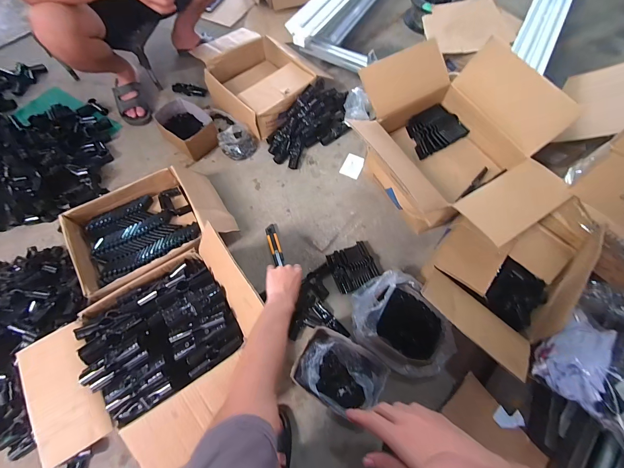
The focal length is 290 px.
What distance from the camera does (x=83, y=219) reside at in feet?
2.779

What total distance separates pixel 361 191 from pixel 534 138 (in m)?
0.487

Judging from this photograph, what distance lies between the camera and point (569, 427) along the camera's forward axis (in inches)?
26.94

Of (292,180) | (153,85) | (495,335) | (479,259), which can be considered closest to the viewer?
(495,335)

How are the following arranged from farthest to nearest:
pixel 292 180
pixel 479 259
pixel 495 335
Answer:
pixel 292 180
pixel 479 259
pixel 495 335

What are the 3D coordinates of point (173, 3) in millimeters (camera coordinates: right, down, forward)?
(-373, -620, 784)

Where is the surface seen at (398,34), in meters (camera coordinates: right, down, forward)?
(0.383, -0.882, 1.289)

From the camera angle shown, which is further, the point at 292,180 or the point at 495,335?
the point at 292,180

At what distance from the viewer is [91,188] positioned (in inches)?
38.41

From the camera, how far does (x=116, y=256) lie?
2.725 feet

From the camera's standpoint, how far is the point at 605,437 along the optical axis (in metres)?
0.649

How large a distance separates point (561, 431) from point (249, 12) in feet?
6.182

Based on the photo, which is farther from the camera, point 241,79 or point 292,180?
point 241,79

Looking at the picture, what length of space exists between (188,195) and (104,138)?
0.525m

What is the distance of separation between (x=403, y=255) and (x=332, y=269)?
0.750 feet

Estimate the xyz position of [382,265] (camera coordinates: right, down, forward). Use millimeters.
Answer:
(217, 95, 891)

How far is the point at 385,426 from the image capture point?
351 mm

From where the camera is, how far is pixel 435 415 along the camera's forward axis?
0.355 metres

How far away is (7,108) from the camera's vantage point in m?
1.132

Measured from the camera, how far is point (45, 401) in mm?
606

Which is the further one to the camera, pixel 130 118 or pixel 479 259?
pixel 130 118

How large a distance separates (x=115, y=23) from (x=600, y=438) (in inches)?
70.26

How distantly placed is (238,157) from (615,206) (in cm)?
104.0
